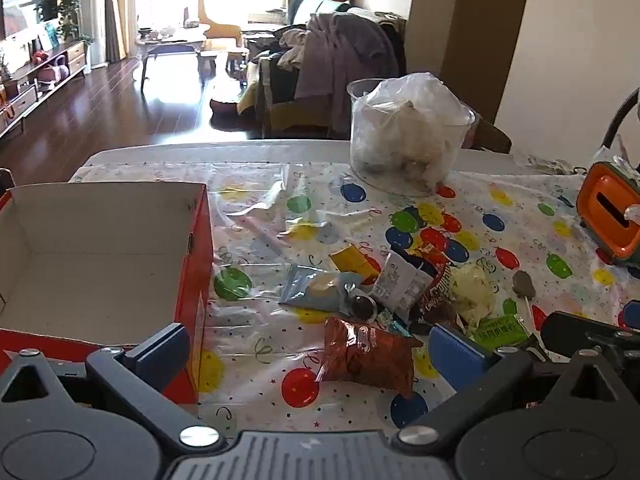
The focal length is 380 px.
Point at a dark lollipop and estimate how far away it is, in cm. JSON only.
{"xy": [525, 287], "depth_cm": 46.1}
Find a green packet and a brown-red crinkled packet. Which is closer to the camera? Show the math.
Green packet: pixel (501, 332), depth ≈ 38.3 cm
Brown-red crinkled packet: pixel (366, 354), depth ≈ 32.2 cm
Compare the depths: 32.2 < 38.3
Answer: brown-red crinkled packet
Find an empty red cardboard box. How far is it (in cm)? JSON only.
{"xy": [65, 254], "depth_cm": 43.0}
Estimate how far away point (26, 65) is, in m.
2.464
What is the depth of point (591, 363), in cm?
7.3
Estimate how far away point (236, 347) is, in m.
0.366
